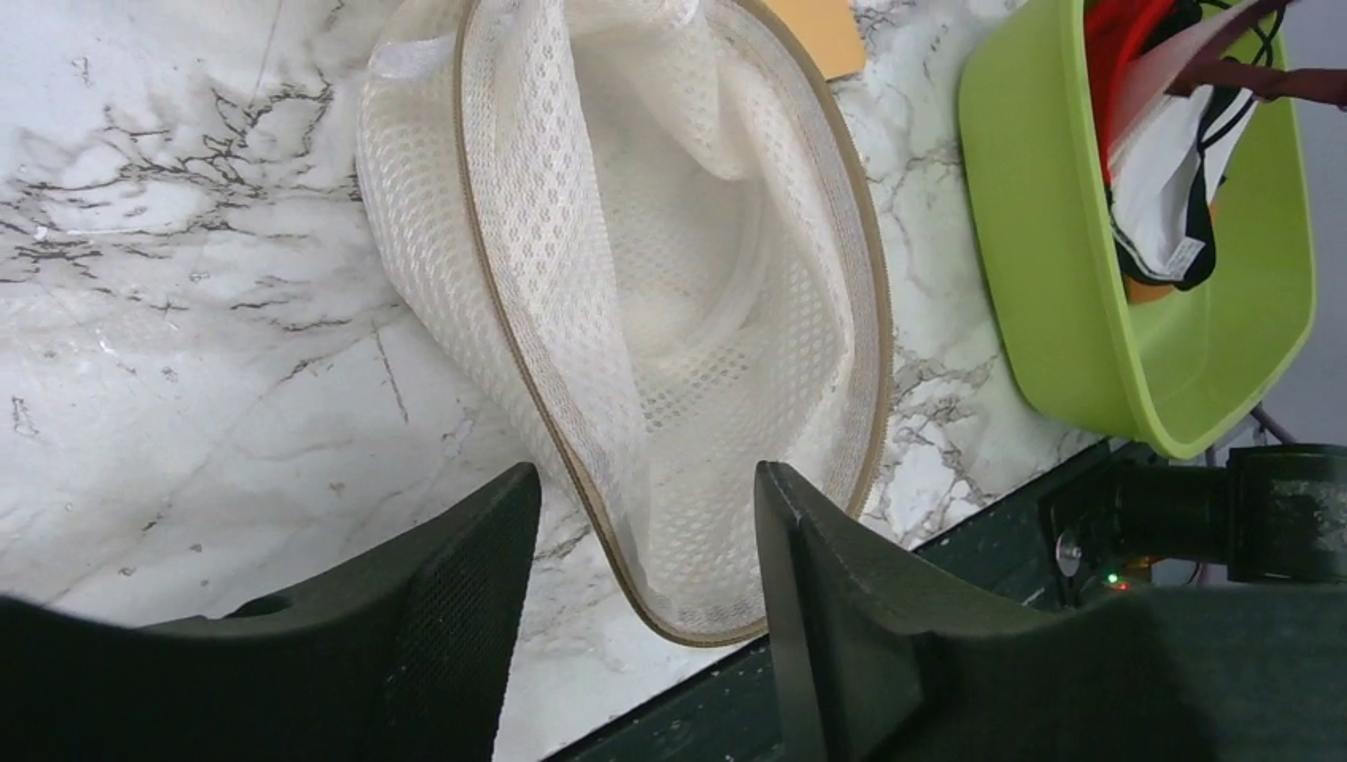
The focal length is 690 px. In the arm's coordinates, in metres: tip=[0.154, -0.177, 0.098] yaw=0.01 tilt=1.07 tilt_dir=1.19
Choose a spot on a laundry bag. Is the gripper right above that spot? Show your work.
Laundry bag: at (620, 207)
Where the gripper would land: (636, 474)
Offset right in the picture ≈ 0.046 m (measured parallel to the ground, though from here the point appears left of the landing spot)
Offset up in the picture ≈ 0.095 m
Picture right, in the arm's axes = (cos(yaw), sin(yaw)) = (cos(0.01), sin(0.01)) = (1.000, 0.010)
Picture up, in the arm's axes = (-sin(yaw), cos(yaw)) = (-0.010, 1.000)
Move = offset right * picture right + offset up * picture up = 0.046 * (1.000, 0.010) + 0.095 * (-0.010, 1.000) = (0.045, 0.095) m
Goal = tip + move = (0.154, -0.177) + (0.045, 0.095) = (0.199, -0.082) m
Length of the move = sqrt(0.045^2 + 0.095^2) = 0.105 m
Lined up (within 0.02 m)? 0.105 >= 0.02, so no
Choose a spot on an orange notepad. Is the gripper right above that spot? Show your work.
Orange notepad: at (844, 51)
Where the gripper would land: (636, 474)
Offset right in the picture ≈ 0.162 m
Offset up in the picture ≈ 0.190 m
Picture right, in the arm's axes = (cos(yaw), sin(yaw)) = (cos(0.01), sin(0.01)) = (1.000, 0.010)
Picture up, in the arm's axes = (-sin(yaw), cos(yaw)) = (-0.010, 1.000)
Move = offset right * picture right + offset up * picture up = 0.162 * (1.000, 0.010) + 0.190 * (-0.010, 1.000) = (0.160, 0.192) m
Goal = tip + move = (0.154, -0.177) + (0.160, 0.192) = (0.314, 0.015) m
Length of the move = sqrt(0.160^2 + 0.192^2) = 0.250 m
Lined up (within 0.02 m)? 0.250 >= 0.02, so no
